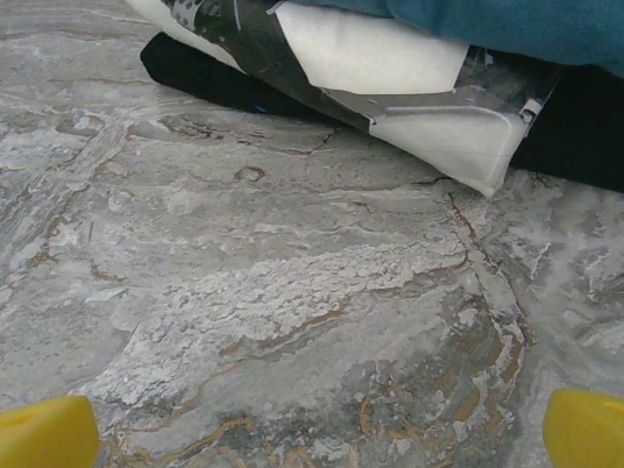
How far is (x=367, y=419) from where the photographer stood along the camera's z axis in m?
0.149

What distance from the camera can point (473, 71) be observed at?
180 millimetres

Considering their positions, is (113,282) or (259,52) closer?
(113,282)

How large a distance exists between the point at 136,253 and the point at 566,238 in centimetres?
18.6

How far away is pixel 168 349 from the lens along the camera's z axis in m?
0.165

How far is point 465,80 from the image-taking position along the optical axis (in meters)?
0.181

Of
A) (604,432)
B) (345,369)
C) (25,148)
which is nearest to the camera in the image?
(604,432)

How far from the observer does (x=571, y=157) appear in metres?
0.211

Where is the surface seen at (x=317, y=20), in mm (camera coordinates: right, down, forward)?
(2, -88, 189)

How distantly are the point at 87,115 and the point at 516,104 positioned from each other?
0.220m

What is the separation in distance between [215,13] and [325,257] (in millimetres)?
119

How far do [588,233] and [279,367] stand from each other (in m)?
0.147

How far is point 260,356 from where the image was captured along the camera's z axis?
0.163 m

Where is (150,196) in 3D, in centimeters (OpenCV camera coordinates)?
(-7.6, -1.8, 21.5)

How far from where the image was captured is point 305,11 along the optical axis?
191 mm

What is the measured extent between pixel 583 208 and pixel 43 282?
23.8 centimetres

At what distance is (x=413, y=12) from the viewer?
0.173 m

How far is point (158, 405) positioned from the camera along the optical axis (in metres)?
0.152

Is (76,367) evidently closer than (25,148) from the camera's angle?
Yes

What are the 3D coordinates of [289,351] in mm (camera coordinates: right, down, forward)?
(-8, 43, 164)

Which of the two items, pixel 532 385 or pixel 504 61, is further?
pixel 504 61

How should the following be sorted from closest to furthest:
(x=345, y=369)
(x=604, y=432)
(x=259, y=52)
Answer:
1. (x=604, y=432)
2. (x=345, y=369)
3. (x=259, y=52)

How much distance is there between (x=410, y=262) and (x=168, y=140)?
142 millimetres
